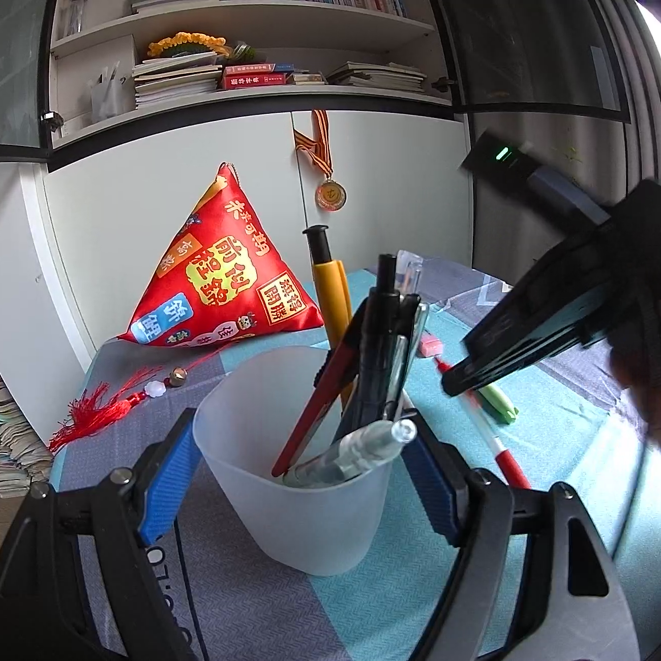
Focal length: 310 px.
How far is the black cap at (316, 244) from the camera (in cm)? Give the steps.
True span ~ 1.3 cm
Endpoints: (314, 225), (319, 263)
Apparent span = sqrt((319 - 314)**2 + (263 - 225)**2) = 38 px
Depth = focal length * true span / apparent span = 310 * 1.3 / 38 = 10.6 cm
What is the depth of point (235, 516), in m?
0.155
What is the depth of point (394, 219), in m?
0.703
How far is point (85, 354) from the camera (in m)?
0.537
